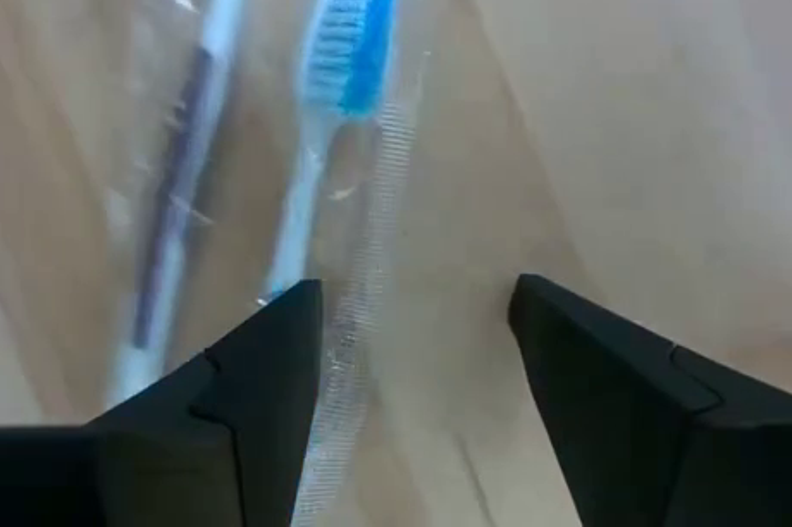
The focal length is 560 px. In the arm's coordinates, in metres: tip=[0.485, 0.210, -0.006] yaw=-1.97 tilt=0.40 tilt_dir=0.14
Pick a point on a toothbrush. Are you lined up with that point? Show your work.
Toothbrush: at (345, 47)
Spot straight below the gripper: (433, 306)
Error right in the picture ~ -0.016 m
Error up in the picture ~ 0.049 m
Picture right, in the arm's axes = (cos(yaw), sin(yaw)) = (cos(-1.97), sin(-1.97)) = (-0.389, -0.921)
Picture up, in the arm's axes = (-sin(yaw), cos(yaw)) = (0.921, -0.389)
Move = error right * picture right + error up * picture up = -0.016 * (-0.389, -0.921) + 0.049 * (0.921, -0.389) = (0.051, -0.004) m
Target = tip + move = (0.485, 0.210) + (0.051, -0.004) = (0.536, 0.206) m
Length of the move = sqrt(0.051**2 + (-0.004)**2) = 0.051 m
Lined up (within 0.02 m)? 0.051 >= 0.02, so no
